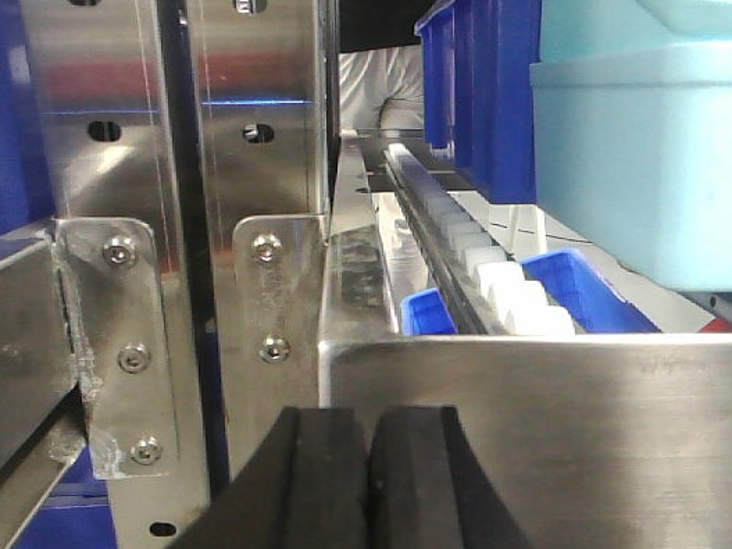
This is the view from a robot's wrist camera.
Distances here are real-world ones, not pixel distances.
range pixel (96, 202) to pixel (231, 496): 22.1 centimetres.
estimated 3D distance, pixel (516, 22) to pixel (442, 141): 31.4 centimetres.
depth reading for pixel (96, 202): 28.0 centimetres.
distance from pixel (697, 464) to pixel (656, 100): 15.9 centimetres.
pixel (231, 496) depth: 8.7 centimetres.
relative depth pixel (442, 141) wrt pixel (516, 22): 31.3 centimetres.
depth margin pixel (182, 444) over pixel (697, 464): 13.7 centimetres.
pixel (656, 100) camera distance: 28.7 centimetres.
